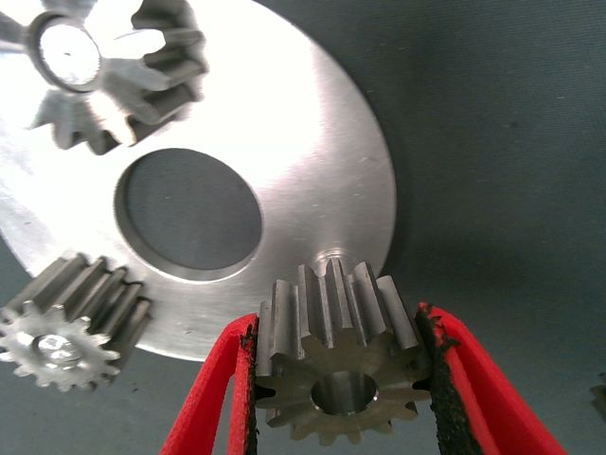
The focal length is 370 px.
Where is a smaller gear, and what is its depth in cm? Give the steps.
Position in the image: (70, 331)
Opposite edges: (36, 382), (104, 260)
Size in the image = sqrt((104 - 36)^2 + (382 - 260)^2) = 140 px
Actual size: about 4.6 cm
Distance from the camera = focal length * actual size / size in the image = 370 * 4.6 / 140 = 12.2 cm
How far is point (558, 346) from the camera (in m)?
0.154
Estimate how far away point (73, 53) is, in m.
0.076
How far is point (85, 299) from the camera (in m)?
0.118
